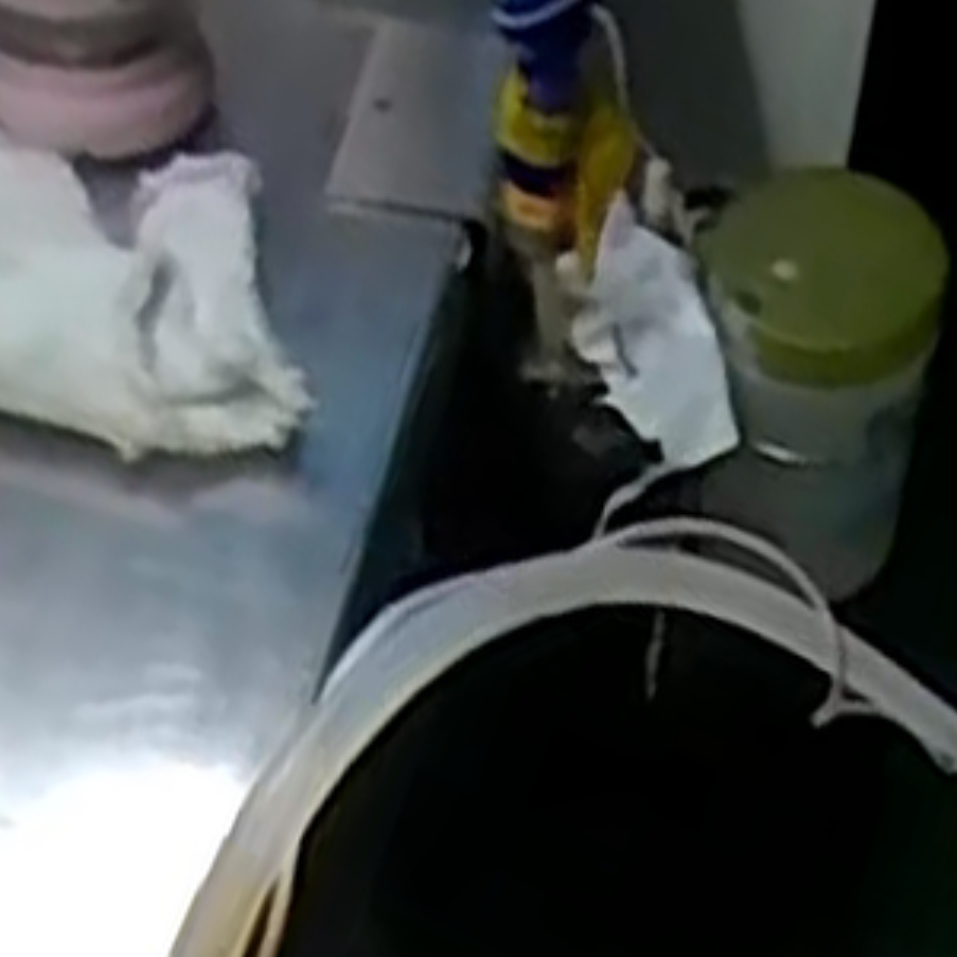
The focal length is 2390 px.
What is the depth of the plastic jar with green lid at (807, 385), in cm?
80.2
